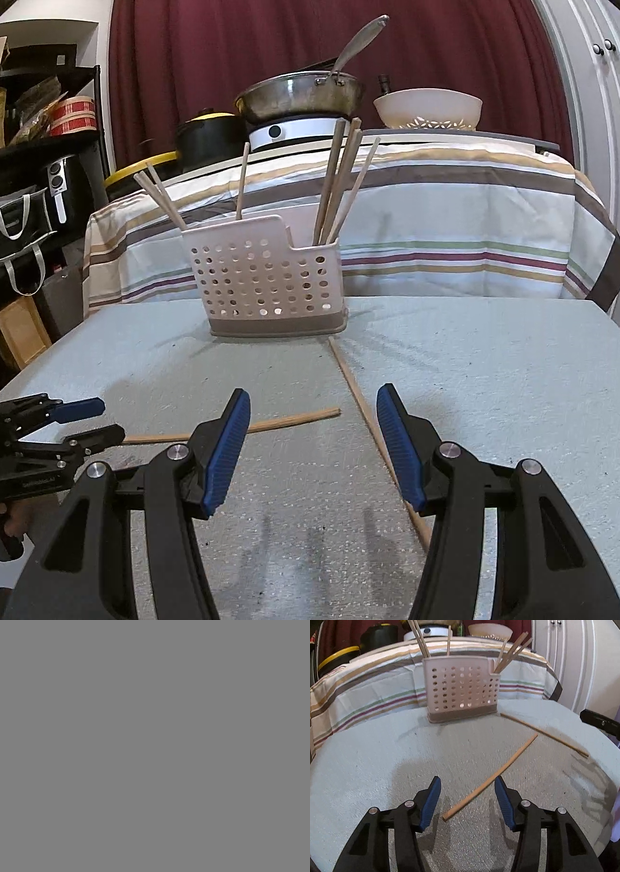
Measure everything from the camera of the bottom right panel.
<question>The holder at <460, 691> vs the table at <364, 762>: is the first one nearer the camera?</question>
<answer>No.</answer>
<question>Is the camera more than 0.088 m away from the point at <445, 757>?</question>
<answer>Yes.</answer>
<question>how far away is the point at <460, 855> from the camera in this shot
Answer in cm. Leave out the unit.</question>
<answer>8.8</answer>
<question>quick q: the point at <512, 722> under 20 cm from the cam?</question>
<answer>No.</answer>
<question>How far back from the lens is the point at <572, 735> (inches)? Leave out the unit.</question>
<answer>10.0</answer>
